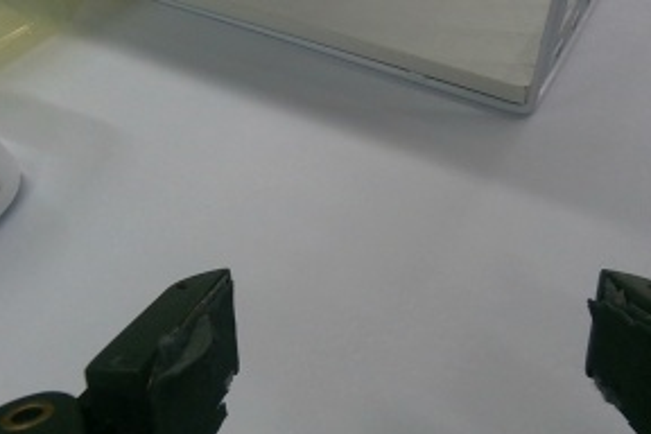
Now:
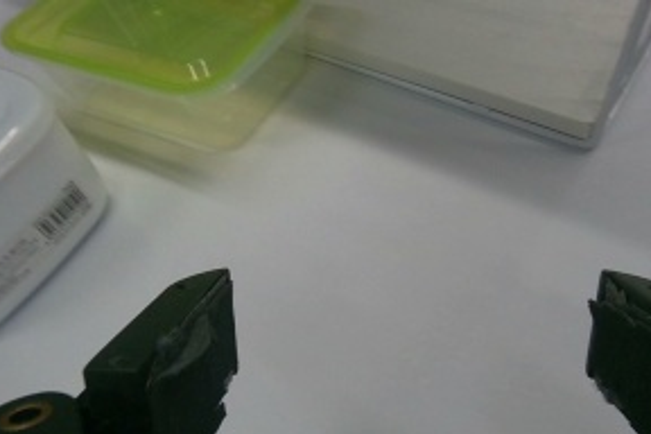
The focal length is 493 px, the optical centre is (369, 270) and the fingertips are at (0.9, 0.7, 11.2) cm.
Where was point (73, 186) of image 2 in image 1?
out of view
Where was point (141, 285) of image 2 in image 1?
[63, 273]
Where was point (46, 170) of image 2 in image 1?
out of view
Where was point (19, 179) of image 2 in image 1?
out of view
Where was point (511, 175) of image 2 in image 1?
[447, 143]
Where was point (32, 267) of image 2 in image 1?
out of view
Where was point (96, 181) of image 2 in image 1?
[4, 161]
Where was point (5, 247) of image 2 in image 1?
out of view
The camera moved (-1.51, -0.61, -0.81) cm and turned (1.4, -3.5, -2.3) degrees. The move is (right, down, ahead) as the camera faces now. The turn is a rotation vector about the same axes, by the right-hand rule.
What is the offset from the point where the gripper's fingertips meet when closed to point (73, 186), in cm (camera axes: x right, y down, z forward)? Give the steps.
In image 1: out of view, so can't triangulate
Depth ≈ 22.1 cm
Right of the camera = (x - centre x) × depth / focal length = (73 - 369) × 22.1 / 493 = -13.3 cm
Down from the camera = (y - centre y) × depth / focal length = (186 - 270) × 22.1 / 493 = -3.8 cm
Offset = (right, down, depth) - fingertips = (-13.3, -3.8, 22.1) - (0.9, 0.7, 11.2) = (-14.2, -4.5, 10.9) cm
Between the fingers? no
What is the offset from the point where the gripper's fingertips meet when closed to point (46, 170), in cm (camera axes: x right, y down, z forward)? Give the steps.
In image 1: out of view, so can't triangulate
Depth ≈ 20.6 cm
Right of the camera ≈ -13.7 cm
Down from the camera ≈ -4.2 cm
Offset = (right, down, depth) - fingertips = (-13.7, -4.2, 20.6) - (0.9, 0.7, 11.2) = (-14.6, -4.9, 9.4) cm
Between the fingers? no
